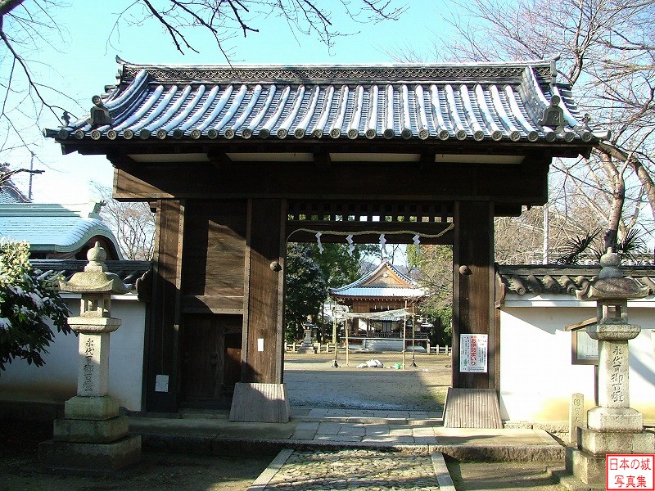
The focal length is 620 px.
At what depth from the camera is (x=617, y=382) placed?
776 cm

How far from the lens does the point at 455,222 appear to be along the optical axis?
11.0 m

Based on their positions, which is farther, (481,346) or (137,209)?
(137,209)

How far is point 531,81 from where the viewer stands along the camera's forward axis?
39.5 feet

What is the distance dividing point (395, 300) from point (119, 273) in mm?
33389

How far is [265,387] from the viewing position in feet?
35.7

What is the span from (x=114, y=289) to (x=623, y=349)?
694cm

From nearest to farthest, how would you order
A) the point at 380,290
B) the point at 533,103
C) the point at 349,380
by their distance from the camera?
the point at 533,103
the point at 349,380
the point at 380,290

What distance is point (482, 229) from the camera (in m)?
10.9

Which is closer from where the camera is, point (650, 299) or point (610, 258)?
point (610, 258)

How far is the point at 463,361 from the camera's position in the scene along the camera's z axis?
10.7 metres

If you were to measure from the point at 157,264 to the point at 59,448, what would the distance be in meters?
3.81

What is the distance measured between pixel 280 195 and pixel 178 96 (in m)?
3.62

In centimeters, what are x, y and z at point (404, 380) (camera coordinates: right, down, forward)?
(274, 485, 2220)

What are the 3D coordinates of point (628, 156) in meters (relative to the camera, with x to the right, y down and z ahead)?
(7.04, -2.08, 14.52)

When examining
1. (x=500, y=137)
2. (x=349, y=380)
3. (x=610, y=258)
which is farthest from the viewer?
(x=349, y=380)

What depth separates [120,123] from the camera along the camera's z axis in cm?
1109

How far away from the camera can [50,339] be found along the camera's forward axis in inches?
397

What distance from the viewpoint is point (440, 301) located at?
121 feet

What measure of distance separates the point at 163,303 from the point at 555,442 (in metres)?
6.99

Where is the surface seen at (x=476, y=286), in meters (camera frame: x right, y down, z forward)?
(2.62, 0.72, 10.87)

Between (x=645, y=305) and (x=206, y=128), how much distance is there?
8025mm
